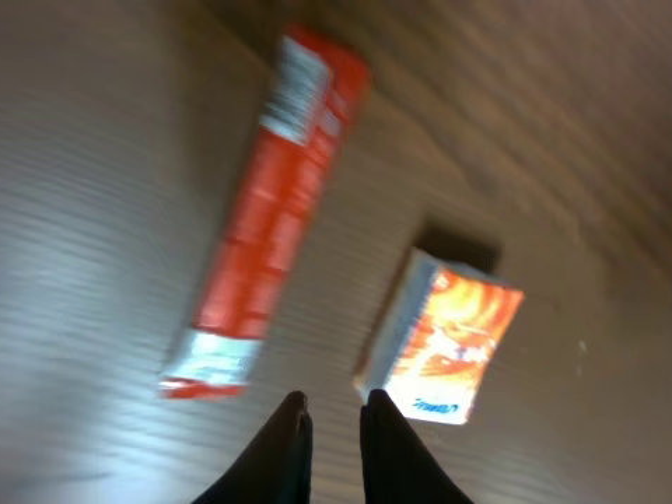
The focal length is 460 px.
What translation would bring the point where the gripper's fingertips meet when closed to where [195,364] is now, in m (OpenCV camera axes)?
(-0.056, 0.013, 0.093)

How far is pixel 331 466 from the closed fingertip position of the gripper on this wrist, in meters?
0.16

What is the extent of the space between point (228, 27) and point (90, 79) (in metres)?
0.05

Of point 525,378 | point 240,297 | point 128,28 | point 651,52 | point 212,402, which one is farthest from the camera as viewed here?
point 525,378

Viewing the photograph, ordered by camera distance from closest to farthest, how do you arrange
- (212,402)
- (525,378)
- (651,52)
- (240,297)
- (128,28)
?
(128,28)
(240,297)
(212,402)
(651,52)
(525,378)

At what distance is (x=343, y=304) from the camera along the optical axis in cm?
21.2

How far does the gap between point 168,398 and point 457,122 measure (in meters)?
0.17

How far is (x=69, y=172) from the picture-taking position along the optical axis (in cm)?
16.0

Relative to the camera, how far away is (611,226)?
0.830ft

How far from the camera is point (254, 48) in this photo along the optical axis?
16.9 centimetres

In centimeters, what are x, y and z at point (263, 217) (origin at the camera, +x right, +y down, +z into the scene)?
(-2.8, -1.3, 17.7)

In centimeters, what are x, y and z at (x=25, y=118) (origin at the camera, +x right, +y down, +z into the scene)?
(-10.6, -4.5, 15.2)

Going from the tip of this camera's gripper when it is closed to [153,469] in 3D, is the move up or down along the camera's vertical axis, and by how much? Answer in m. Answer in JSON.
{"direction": "down", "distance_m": 0.066}

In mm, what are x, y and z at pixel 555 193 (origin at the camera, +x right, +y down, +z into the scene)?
(112, -30, 234)

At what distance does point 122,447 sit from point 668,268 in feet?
1.04

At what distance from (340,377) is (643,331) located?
0.663 ft

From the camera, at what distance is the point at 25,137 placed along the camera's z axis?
0.15 meters

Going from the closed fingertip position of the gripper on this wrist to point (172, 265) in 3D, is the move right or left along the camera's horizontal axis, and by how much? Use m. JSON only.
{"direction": "left", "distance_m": 0.063}

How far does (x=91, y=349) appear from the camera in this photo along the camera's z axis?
0.593 ft

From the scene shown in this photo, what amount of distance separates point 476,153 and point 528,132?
30 millimetres

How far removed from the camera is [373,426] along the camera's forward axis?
7.8 centimetres

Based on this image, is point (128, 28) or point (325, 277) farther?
point (325, 277)

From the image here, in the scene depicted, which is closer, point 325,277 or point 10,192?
point 10,192

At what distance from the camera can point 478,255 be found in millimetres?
229

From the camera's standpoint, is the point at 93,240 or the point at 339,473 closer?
the point at 93,240

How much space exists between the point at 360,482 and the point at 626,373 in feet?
0.61

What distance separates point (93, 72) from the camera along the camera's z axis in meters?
0.15
